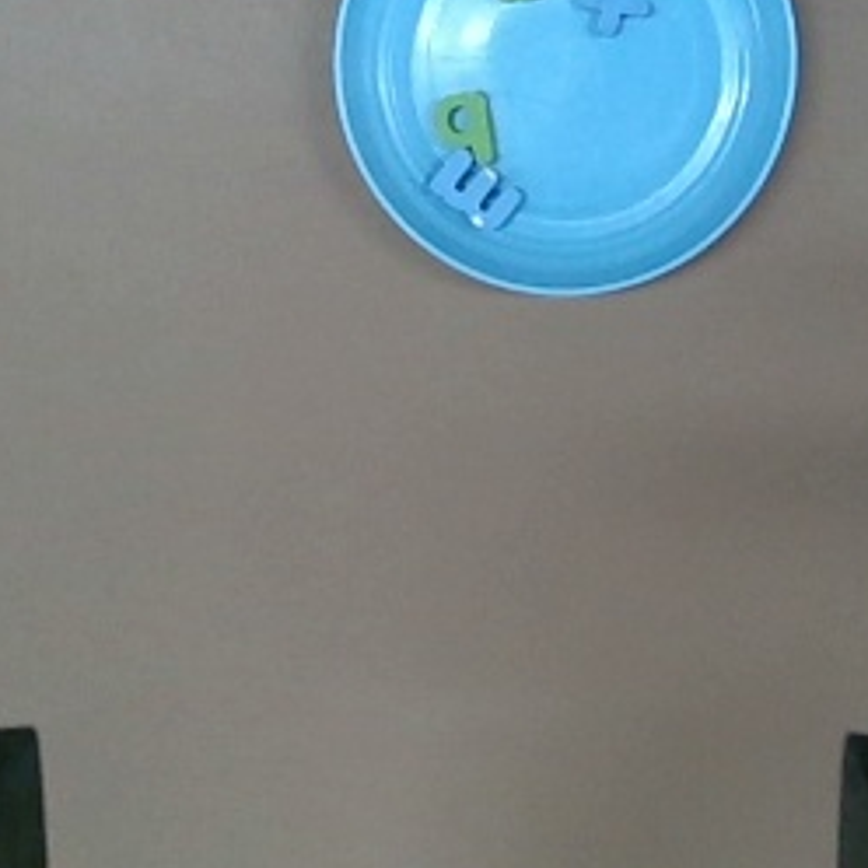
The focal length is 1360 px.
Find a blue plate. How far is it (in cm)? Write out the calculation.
Position in the image: (698, 127)
Edge pixels: (334, 63), (799, 63)
Apparent size = 799 - 334 = 465 px
Real size ≈ 20.1 cm
Distance = focal length * real size / apparent size = 1360 * 20.1 / 465 = 58.8 cm
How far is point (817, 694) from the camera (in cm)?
65.1
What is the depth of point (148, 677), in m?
0.66
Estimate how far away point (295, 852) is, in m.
0.67
